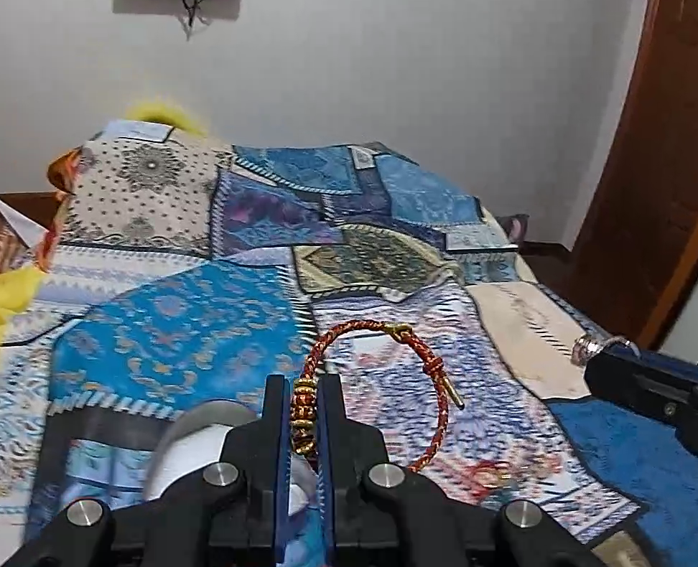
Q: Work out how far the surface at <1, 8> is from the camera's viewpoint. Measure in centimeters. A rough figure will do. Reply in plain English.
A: From the viewpoint of this photo, the surface at <1, 8> is 88 cm away.
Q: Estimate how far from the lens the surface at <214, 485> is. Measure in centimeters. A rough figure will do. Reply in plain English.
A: The surface at <214, 485> lies at roughly 7 cm from the camera.
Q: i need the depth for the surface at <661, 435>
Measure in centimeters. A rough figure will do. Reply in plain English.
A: The estimated depth of the surface at <661, 435> from the camera is 32 cm.
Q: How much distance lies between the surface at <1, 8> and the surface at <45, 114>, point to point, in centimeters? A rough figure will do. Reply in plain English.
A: In the real scene, the surface at <1, 8> and the surface at <45, 114> are separated by 44 cm, point to point.
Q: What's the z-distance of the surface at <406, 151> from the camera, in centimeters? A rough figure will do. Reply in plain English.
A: The camera depth at the surface at <406, 151> is 171 cm.
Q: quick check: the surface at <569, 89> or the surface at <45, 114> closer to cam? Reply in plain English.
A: Weighing the surface at <569, 89> against the surface at <45, 114> for camera distance, the nearer is the surface at <45, 114>.
